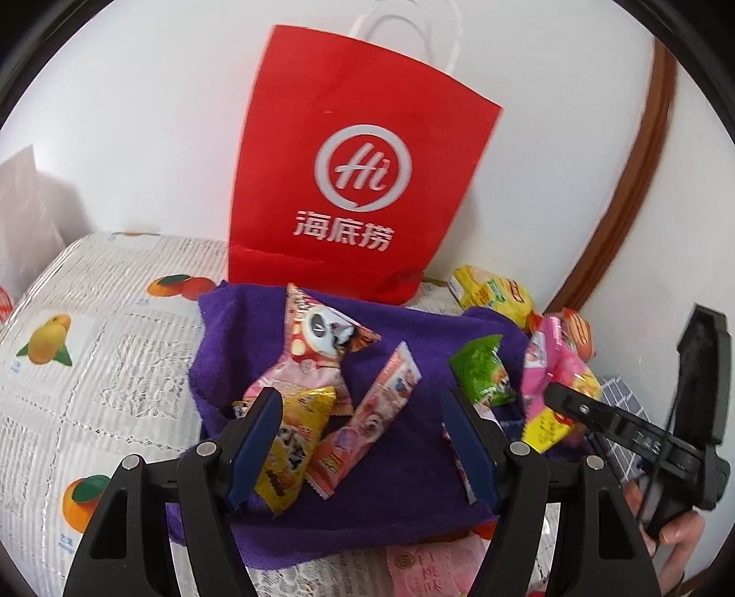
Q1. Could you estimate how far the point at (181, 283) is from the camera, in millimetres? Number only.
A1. 265

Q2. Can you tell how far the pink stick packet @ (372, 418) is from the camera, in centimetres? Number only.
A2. 18.0

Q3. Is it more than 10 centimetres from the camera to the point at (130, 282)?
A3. yes

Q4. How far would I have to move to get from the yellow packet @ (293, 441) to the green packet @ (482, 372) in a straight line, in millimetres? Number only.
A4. 183

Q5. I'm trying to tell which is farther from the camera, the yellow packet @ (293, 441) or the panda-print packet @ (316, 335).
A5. panda-print packet

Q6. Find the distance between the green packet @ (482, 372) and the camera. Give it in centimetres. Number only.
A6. 24.2

